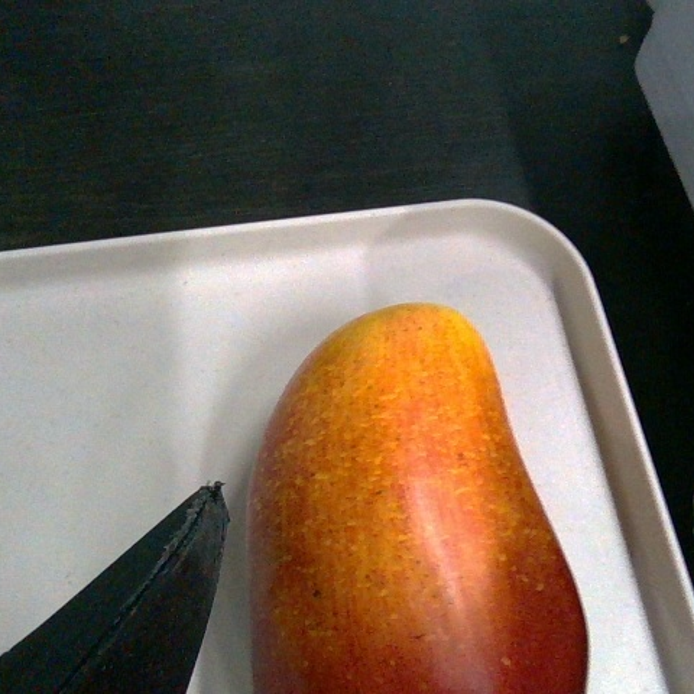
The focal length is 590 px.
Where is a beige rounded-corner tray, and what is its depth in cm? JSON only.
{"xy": [74, 418], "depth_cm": 16.5}
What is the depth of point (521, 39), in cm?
22.8
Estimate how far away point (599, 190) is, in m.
0.198
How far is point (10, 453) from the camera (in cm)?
16.1
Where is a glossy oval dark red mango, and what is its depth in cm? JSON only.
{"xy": [414, 535], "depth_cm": 9.9}
